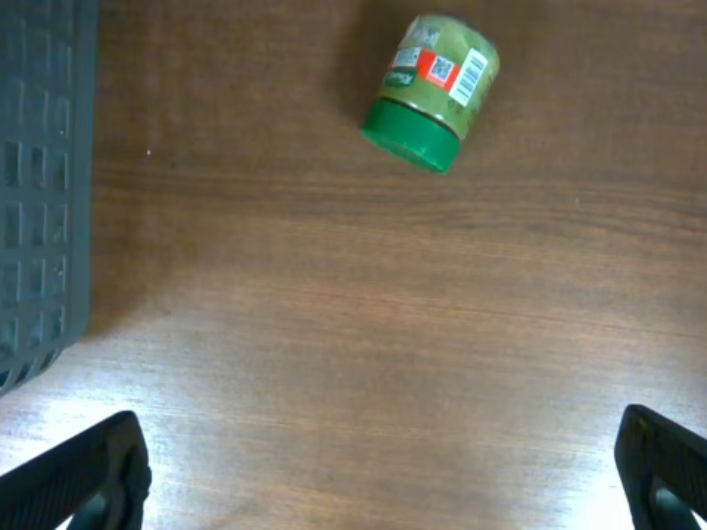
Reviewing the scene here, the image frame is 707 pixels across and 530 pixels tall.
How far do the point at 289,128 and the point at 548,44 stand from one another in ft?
0.67

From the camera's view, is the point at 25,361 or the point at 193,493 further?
the point at 193,493

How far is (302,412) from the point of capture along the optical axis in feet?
1.28

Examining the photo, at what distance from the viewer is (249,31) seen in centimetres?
37.4

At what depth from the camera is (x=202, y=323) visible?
395 mm

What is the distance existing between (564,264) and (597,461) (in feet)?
0.52

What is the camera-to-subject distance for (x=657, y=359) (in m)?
0.35

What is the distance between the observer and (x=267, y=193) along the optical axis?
1.249 feet

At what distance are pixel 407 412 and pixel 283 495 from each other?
12.5 centimetres

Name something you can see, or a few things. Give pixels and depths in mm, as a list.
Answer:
- green-lidded jar (430, 90): 292 mm

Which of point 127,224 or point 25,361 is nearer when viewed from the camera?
point 25,361

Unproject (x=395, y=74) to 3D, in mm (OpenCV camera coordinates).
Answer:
(27, -122, 303)

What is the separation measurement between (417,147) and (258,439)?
265mm

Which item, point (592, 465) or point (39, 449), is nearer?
point (592, 465)

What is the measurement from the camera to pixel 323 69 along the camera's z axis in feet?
1.21

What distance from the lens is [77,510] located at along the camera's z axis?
7.9cm

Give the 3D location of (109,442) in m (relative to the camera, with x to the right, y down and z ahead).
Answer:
(-0.042, 0.031, 0.086)

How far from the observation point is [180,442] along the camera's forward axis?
1.329ft
